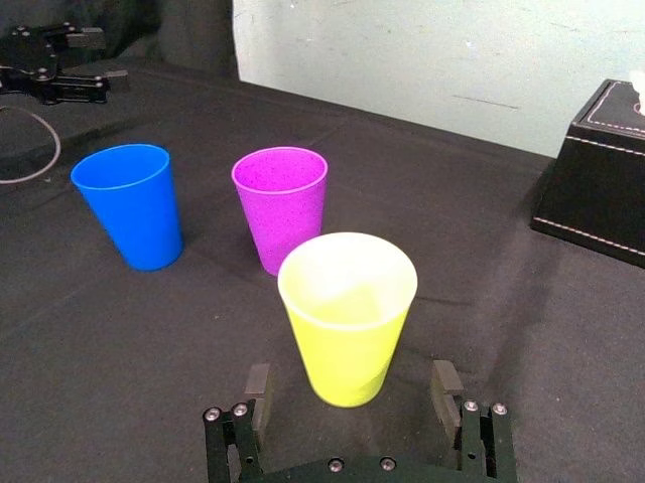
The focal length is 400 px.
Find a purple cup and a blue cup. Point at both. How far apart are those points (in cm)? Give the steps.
Purple cup: pixel (280, 181), depth ≈ 30.2 cm
Blue cup: pixel (146, 218), depth ≈ 27.5 cm
Offset in the image plane ≈ 9.5 cm
Depth offset = 30.2 − 27.5 = 2.7 cm
Straight-line distance = √(offset in the image plane² + depth offset²) = √(9.5² + 2.7²) = 9.9 cm
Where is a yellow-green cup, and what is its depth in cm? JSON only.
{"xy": [346, 284], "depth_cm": 22.1}
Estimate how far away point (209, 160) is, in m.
0.452
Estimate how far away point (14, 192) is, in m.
0.405
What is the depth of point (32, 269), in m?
0.315
